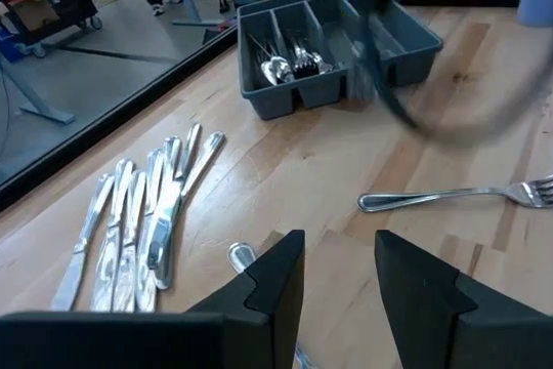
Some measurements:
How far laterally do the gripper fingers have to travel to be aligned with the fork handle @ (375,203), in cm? right: 4.5 cm
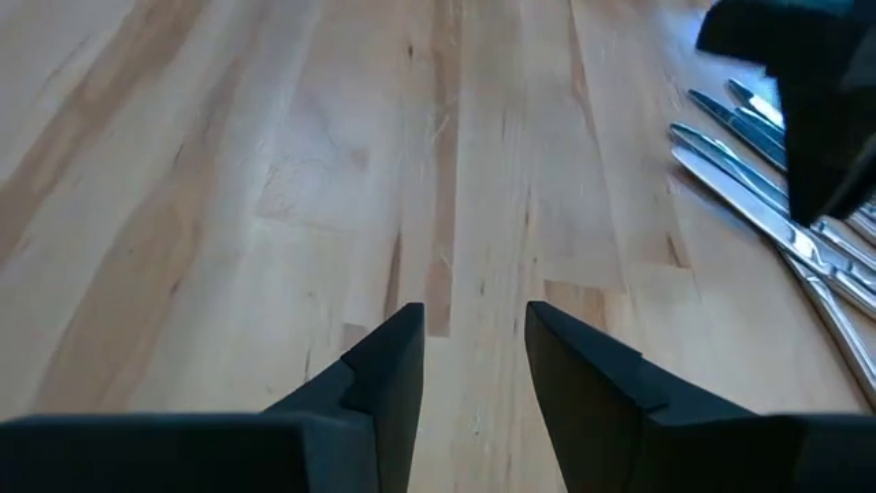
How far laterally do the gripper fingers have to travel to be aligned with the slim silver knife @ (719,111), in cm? right: 19.2 cm
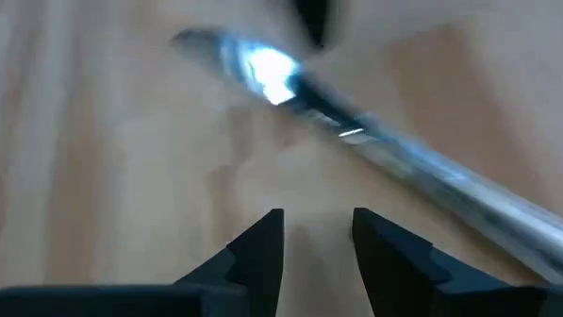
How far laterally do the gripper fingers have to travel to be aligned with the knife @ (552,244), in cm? right: 6.8 cm
